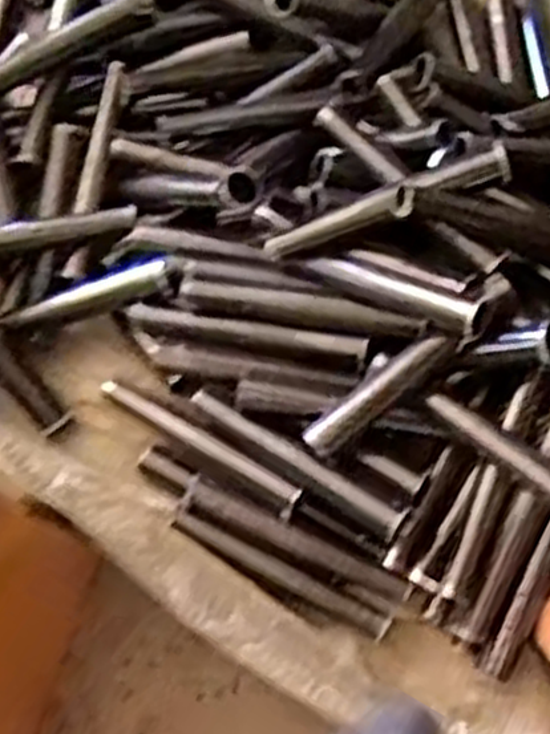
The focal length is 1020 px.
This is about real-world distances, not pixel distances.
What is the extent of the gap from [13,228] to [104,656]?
275 mm

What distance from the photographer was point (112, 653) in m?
0.64

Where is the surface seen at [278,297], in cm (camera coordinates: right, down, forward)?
(0.2, -4.3, 63.2)

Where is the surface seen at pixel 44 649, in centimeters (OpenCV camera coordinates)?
(-13.7, 16.9, 62.0)

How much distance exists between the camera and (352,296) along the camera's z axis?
0.62 m

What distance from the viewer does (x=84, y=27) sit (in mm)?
680

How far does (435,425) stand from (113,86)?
308 millimetres

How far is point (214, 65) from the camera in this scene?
0.71 meters

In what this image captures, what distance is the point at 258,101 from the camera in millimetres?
692

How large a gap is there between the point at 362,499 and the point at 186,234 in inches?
8.27

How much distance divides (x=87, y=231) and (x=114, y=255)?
2.4 centimetres

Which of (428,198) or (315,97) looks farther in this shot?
(315,97)

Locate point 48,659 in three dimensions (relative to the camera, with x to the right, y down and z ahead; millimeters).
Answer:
(-136, 176, 623)

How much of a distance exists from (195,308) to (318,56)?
0.20 metres

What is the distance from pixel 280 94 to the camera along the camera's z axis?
0.69 meters

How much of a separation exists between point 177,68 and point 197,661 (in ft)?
1.31

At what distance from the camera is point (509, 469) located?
0.59 metres

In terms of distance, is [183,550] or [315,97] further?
[315,97]

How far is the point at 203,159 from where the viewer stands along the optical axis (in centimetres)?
68.2

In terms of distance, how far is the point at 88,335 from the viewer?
0.70m
